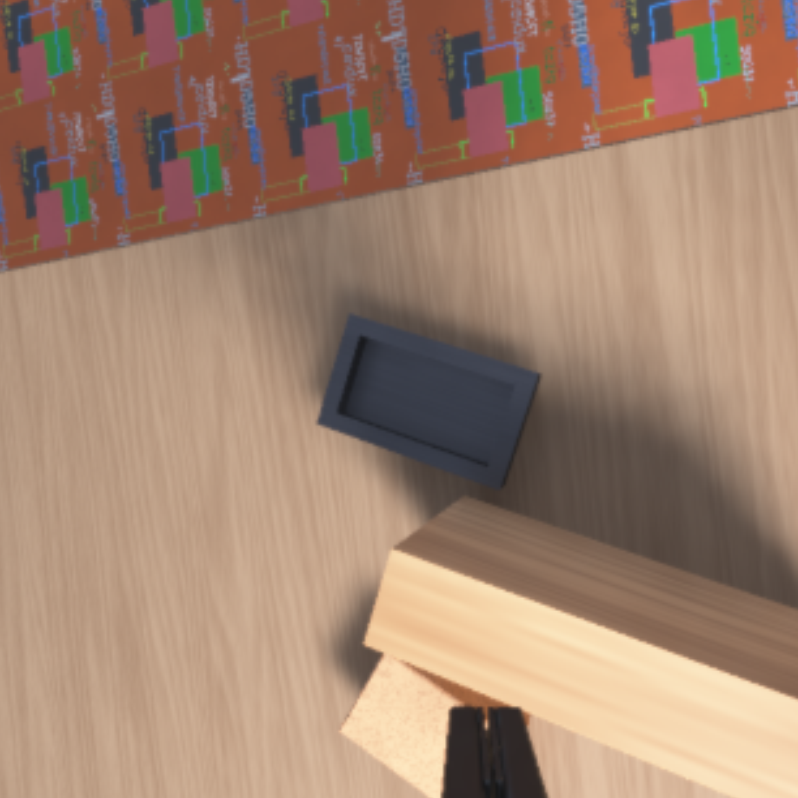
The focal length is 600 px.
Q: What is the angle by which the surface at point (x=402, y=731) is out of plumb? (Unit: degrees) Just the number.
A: 90
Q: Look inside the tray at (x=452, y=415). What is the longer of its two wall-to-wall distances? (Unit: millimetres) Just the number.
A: 65
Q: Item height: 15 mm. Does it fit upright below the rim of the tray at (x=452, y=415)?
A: no
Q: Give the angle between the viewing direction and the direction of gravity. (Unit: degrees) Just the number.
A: 18
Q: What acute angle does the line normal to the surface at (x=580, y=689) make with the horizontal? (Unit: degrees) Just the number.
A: 90
